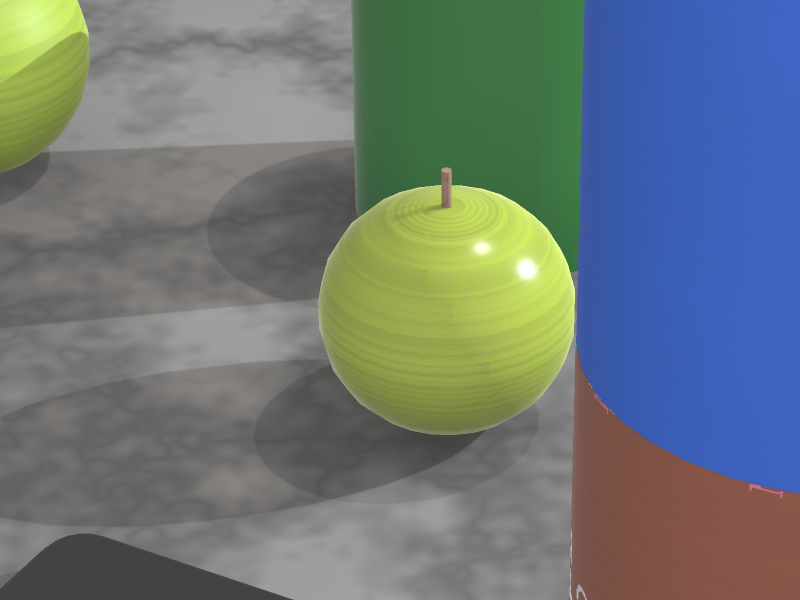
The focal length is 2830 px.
Query: Can you tell if pixel column 123, row 312 is closer to the camera than pixel column 738, row 38?
Result: no
Query: Looking at this photo, what's the depth of pixel column 753, row 325? I need it in centimetres. Roughly is fine. Say it as you would aloud.
Result: forty-one centimetres
Query: Which is closer to the camera if you compare pixel column 198, row 40 and pixel column 337, row 305?
Result: pixel column 337, row 305
Query: How long would a straight line from pixel column 681, row 49 to pixel column 198, row 40 be? I need it in centimetres. Roughly is fine. Say it as you would aloud.
Result: fifty-three centimetres
Query: Depth-wise, pixel column 449, row 566 or pixel column 681, row 49: which comes first?
Result: pixel column 681, row 49
